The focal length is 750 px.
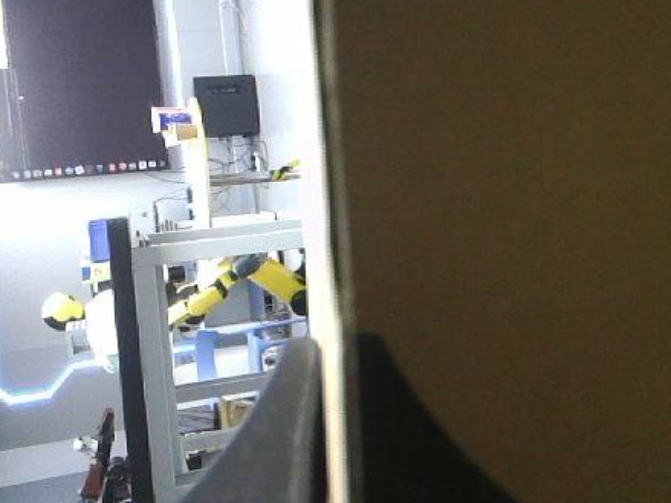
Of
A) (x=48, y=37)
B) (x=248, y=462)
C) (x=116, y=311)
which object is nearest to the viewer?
(x=248, y=462)

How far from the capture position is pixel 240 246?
1.798m

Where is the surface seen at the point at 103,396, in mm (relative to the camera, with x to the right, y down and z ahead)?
(-1519, 945, 5042)

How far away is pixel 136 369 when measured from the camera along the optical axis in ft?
4.940

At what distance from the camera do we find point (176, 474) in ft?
5.211

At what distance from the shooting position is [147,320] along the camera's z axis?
1.503m

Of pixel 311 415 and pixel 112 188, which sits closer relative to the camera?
pixel 311 415

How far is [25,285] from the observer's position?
484.1cm

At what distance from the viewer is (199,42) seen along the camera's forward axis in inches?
191.44

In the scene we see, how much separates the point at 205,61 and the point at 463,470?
16.545 feet

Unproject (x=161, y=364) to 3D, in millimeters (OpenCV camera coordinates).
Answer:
(-346, 223, 1523)

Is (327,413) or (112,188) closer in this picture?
(327,413)

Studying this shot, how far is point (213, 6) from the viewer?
15.932ft

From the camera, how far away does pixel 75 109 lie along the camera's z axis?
4.679m

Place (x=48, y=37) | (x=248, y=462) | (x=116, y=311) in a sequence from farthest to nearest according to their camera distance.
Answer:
(x=48, y=37)
(x=116, y=311)
(x=248, y=462)

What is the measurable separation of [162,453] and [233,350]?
8.246 feet

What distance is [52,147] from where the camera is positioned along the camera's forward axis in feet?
15.357

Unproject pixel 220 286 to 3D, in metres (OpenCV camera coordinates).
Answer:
(-0.424, 0.129, 2.806)

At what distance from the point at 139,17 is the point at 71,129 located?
83.3 centimetres

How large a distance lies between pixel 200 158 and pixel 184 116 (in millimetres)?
188

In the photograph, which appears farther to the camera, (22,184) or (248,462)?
(22,184)

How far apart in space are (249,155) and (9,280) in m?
1.705

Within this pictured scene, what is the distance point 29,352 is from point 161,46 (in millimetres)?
2138
